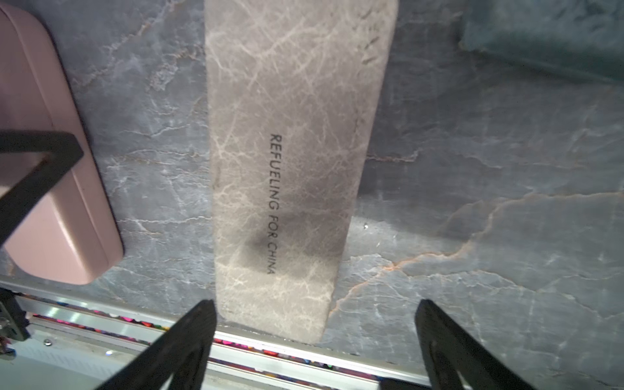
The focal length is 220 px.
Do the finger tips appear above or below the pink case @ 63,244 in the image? below
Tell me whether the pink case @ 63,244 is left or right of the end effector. left
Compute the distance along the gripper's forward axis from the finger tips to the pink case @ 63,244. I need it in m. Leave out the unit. 0.050
